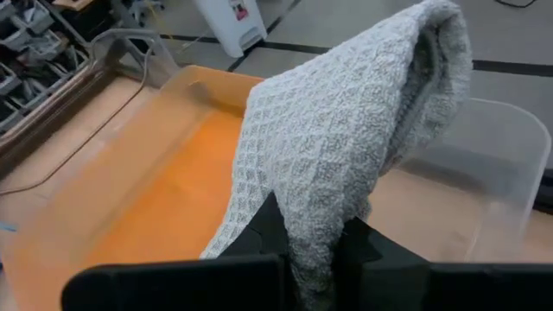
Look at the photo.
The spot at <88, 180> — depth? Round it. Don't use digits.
Twenty-eight centimetres
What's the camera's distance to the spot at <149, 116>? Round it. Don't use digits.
Thirty-one centimetres
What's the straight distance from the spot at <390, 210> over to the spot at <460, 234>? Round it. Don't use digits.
Five centimetres
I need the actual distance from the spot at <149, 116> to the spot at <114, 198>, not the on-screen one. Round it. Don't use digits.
Ten centimetres
